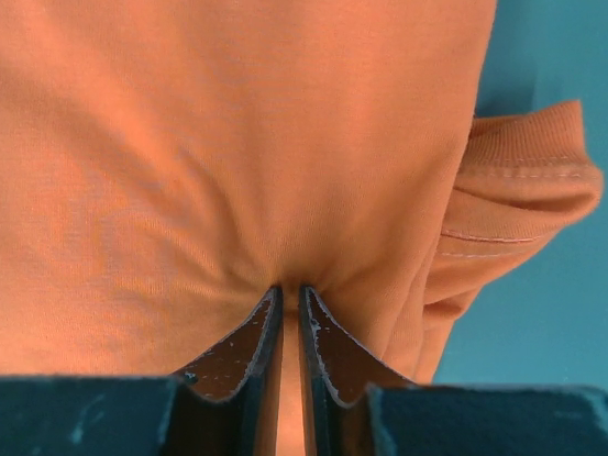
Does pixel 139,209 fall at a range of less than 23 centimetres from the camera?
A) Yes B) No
A
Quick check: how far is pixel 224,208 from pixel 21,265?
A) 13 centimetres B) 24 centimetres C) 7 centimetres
C
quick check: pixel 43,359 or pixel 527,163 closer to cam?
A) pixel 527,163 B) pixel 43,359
A
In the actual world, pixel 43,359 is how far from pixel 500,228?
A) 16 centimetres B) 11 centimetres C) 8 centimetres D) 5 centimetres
A
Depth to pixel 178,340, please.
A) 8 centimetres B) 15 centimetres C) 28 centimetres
B
